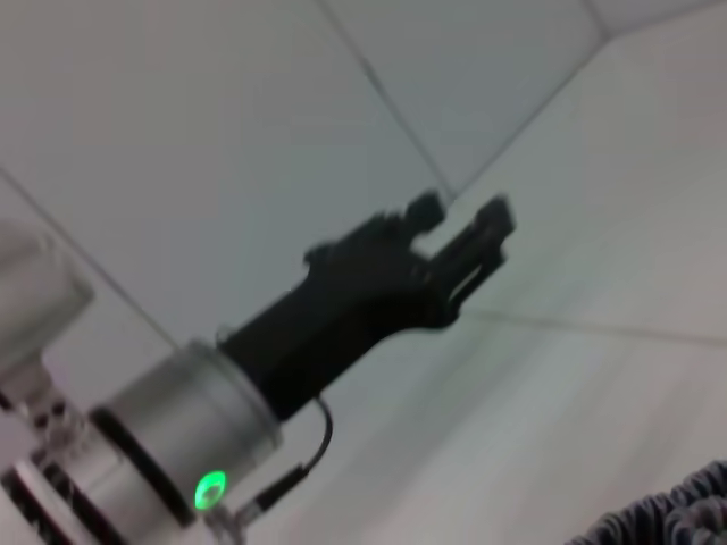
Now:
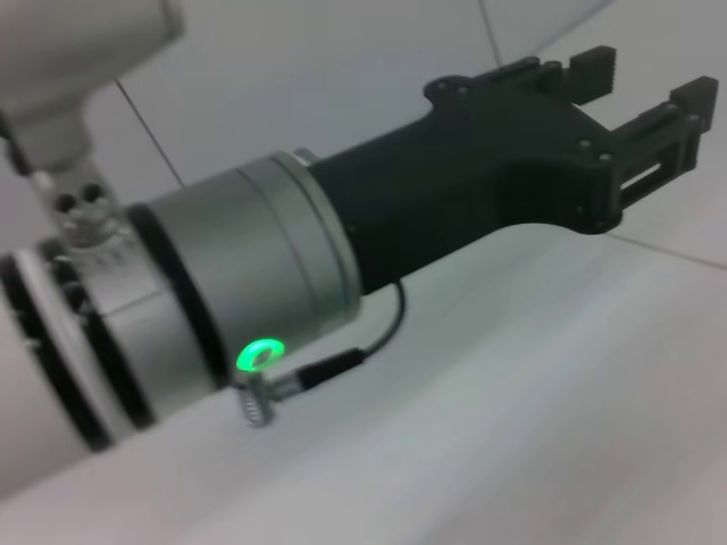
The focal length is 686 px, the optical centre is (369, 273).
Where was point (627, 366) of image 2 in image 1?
[609, 428]
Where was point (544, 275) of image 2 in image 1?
[526, 357]
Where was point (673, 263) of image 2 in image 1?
[634, 323]
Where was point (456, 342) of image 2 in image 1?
[459, 437]
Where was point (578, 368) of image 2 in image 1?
[568, 439]
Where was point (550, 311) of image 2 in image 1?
[536, 390]
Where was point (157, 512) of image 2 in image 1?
out of view
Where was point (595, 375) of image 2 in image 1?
[583, 442]
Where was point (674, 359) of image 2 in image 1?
[648, 413]
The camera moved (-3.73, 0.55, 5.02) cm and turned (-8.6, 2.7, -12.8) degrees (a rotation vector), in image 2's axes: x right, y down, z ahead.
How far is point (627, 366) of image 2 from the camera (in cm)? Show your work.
In image 1: (609, 428)
Lens distortion: small
Corrected for the turn = (609, 428) rotated by (8.6, -2.7, 12.8) degrees = (540, 365)
Parallax in x = 540 − 627 = -87 px
Pixels from centre = 540 − 369 = 171 px
Depth = (focal length × move right − pixels from centre × move ahead) ÷ parallax = (686 × (-3.73) − 171 × 5.02) ÷ (-87) = (-2558.78 − 858.42) ÷ (-87) = -3417.2 ÷ (-87) = 39.3 cm
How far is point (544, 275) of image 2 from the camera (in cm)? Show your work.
In image 1: (526, 357)
Lens distortion: small
Corrected for the turn = (526, 357) rotated by (8.6, -2.7, 12.8) degrees = (480, 283)
Parallax in x = 480 − 544 = -64 px
Pixels from centre = 480 − 369 = 111 px
Depth = (focal length × move right − pixels from centre × move ahead) ÷ parallax = (686 × (-3.73) − 111 × 5.02) ÷ (-64) = (-2558.78 − 557.22) ÷ (-64) = -3116 ÷ (-64) = 48.7 cm
